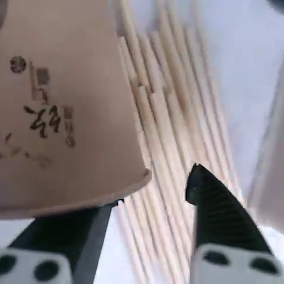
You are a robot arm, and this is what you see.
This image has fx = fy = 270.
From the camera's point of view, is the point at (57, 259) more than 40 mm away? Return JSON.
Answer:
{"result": true}
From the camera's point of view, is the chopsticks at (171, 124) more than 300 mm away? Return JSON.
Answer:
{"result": false}
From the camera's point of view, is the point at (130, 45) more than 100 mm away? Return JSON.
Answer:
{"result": true}
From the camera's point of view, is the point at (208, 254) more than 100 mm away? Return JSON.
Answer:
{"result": false}
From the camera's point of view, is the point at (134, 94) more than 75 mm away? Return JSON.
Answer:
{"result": true}
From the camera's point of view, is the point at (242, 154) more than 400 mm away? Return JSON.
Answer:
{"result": false}
